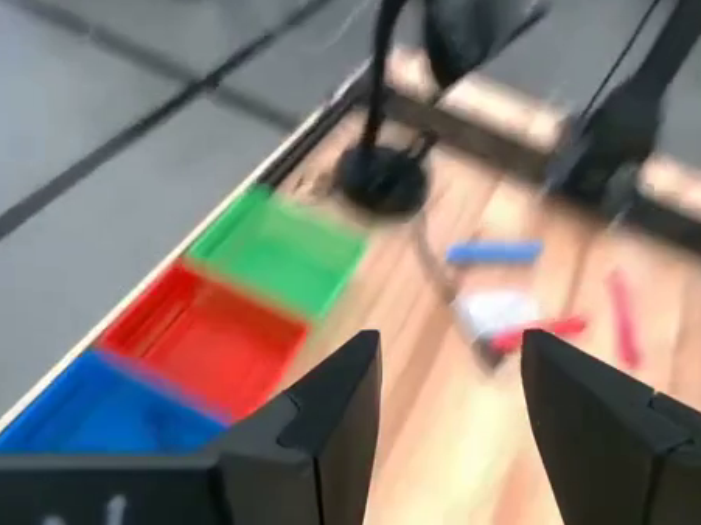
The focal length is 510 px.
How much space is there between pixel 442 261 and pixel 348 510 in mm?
546

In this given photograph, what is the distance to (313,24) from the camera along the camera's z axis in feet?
8.236

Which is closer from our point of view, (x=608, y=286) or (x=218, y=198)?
(x=608, y=286)

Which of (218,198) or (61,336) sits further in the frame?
(218,198)

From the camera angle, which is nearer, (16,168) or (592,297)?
(592,297)

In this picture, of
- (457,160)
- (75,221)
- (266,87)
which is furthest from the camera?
(266,87)

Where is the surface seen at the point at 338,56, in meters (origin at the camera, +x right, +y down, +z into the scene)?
(-0.051, -0.954, 2.359)

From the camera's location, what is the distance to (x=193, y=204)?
1756 millimetres

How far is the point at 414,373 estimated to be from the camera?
1.706ft

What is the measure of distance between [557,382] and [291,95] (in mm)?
2216

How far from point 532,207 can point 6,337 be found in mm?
1407

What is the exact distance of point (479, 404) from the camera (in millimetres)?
504

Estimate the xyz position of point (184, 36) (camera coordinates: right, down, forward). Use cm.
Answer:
(-72.9, -100.4, 233.5)

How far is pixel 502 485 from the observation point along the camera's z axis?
0.458 metres

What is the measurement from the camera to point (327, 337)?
1.768 feet

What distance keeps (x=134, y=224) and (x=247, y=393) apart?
53.18 inches

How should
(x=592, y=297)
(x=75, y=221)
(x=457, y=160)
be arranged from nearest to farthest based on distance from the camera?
(x=592, y=297) < (x=457, y=160) < (x=75, y=221)

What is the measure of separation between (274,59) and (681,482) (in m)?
2.460

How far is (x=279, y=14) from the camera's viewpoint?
8.277 ft

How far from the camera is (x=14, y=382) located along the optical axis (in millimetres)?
1358

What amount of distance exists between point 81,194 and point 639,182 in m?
1.675

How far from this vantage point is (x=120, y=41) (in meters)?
2.272

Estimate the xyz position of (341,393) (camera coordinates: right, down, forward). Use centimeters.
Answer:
(-0.1, 1.9, 7.4)
